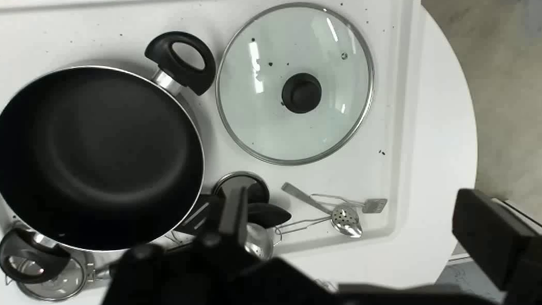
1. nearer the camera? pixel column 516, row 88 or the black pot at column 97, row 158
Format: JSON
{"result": "black pot at column 97, row 158"}
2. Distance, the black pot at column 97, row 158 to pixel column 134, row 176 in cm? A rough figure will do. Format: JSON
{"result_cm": 6}
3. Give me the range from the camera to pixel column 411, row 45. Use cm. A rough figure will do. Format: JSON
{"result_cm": 59}
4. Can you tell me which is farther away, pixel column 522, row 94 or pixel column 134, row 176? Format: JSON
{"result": "pixel column 522, row 94"}
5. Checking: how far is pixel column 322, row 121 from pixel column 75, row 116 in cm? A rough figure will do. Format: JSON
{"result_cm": 37}
